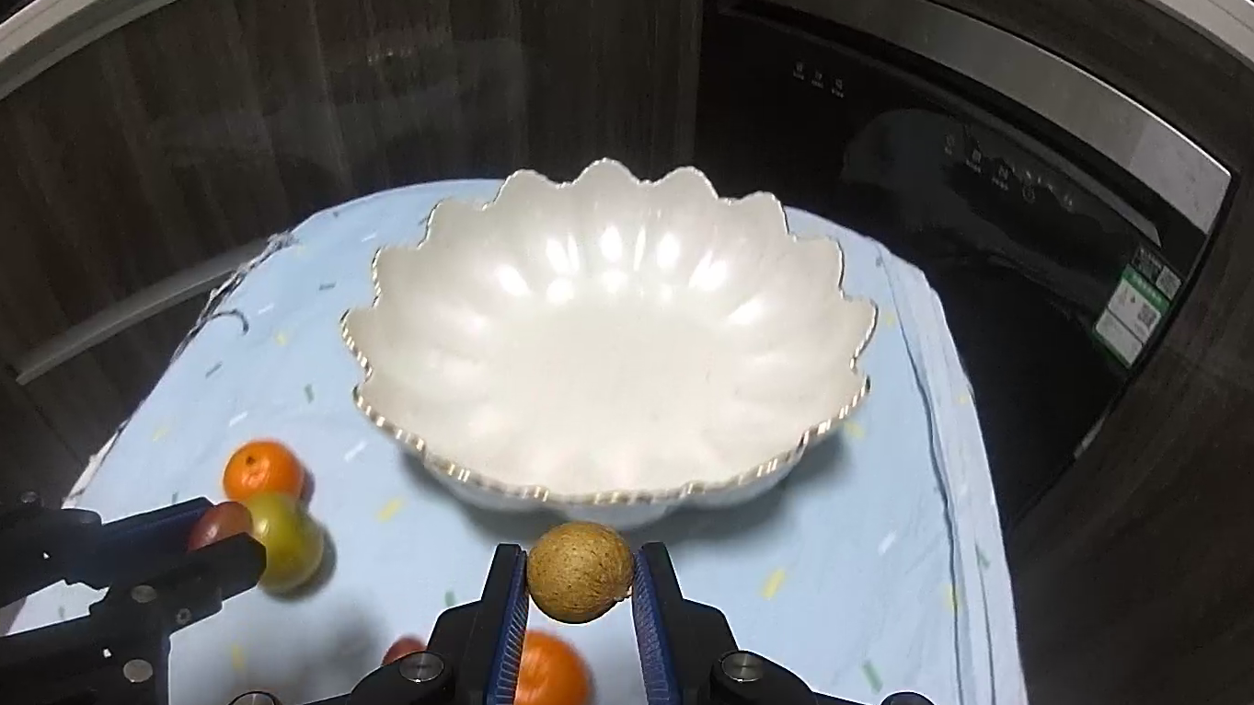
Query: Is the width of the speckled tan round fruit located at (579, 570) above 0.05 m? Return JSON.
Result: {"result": false}
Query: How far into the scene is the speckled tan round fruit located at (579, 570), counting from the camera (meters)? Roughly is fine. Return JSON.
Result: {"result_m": 0.11}
